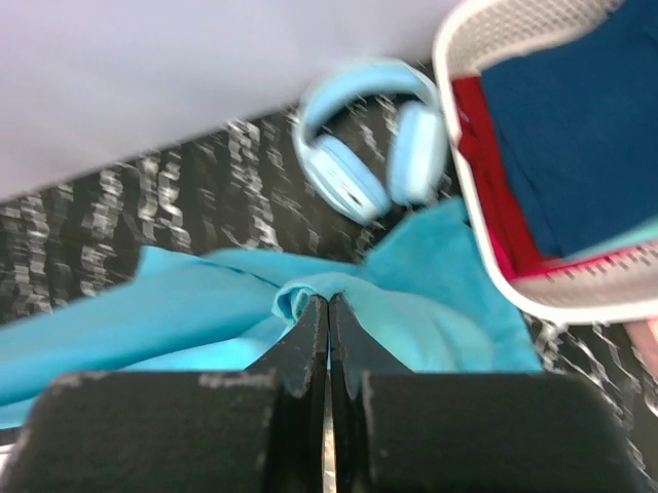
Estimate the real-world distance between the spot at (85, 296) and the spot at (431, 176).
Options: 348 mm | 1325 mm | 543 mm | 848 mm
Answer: 543 mm
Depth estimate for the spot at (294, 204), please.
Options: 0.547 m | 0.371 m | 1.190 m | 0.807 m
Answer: 0.547 m
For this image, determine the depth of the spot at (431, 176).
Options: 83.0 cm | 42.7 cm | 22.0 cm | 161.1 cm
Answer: 42.7 cm
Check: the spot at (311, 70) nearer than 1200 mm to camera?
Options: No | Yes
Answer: Yes
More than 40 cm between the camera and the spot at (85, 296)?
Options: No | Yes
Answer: Yes
